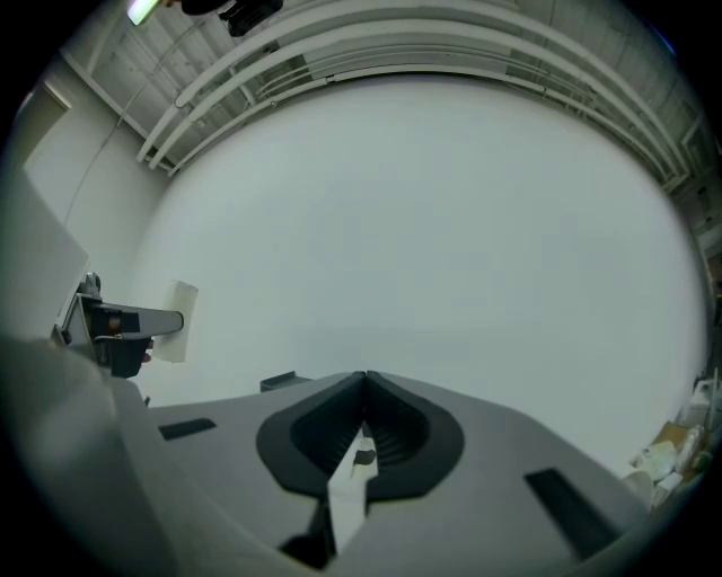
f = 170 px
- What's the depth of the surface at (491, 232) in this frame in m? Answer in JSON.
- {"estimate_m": 0.265}
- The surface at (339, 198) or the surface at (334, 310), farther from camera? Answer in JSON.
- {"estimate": "surface at (339, 198)"}
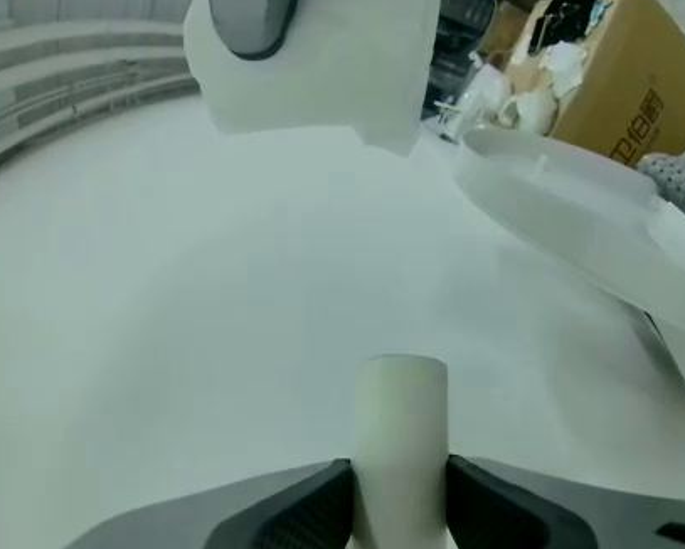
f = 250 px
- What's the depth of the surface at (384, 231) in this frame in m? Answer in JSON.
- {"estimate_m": 0.370}
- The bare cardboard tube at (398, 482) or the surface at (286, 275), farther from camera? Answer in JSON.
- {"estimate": "surface at (286, 275)"}
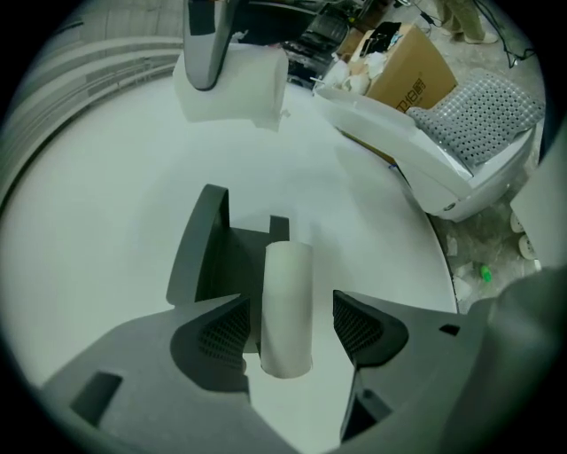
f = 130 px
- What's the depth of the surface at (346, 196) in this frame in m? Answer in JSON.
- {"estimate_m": 0.306}
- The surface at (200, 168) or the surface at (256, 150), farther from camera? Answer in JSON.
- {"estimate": "surface at (256, 150)"}
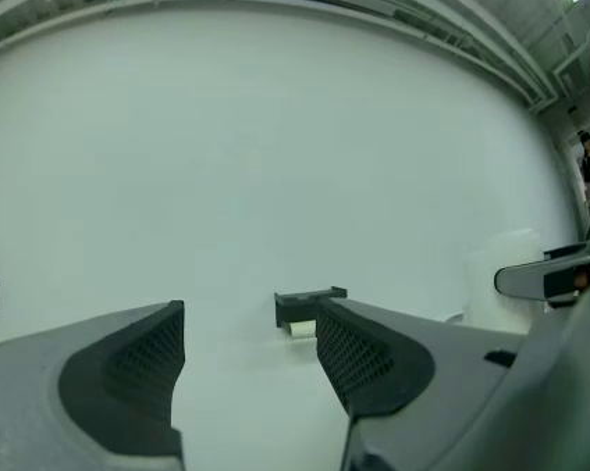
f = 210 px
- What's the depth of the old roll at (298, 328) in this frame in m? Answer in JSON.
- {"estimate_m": 0.547}
